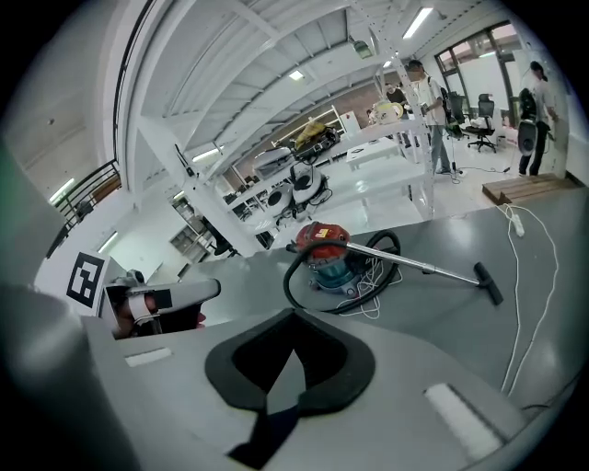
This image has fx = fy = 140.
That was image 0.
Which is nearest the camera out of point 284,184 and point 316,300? point 316,300
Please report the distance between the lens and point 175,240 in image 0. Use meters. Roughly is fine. 3.6 m
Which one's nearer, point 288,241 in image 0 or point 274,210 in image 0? point 274,210 in image 0
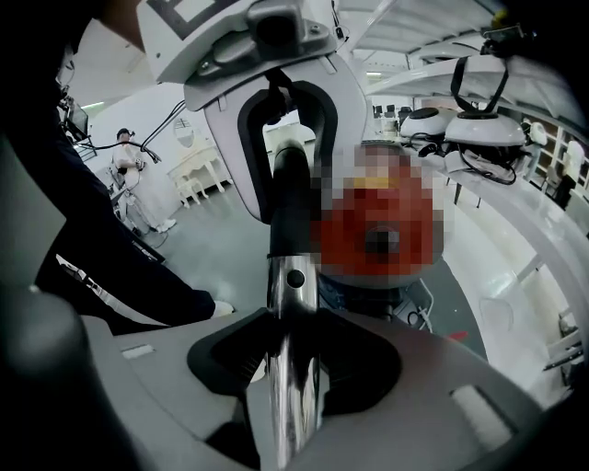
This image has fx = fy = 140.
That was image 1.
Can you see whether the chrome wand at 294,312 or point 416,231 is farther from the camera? point 416,231
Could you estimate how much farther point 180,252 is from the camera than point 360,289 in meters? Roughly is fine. 0.9 m
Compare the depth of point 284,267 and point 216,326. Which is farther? point 284,267
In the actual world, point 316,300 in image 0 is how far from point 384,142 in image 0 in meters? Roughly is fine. 2.0 m
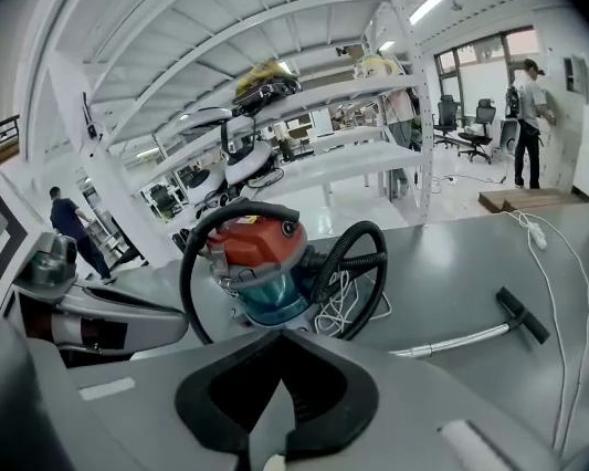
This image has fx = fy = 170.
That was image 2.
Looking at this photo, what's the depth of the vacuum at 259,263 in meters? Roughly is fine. 0.4 m
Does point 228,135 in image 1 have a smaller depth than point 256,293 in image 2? yes
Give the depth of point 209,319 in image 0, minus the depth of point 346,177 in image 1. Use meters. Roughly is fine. 1.3 m
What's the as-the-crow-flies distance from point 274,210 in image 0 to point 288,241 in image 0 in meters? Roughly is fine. 0.7 m
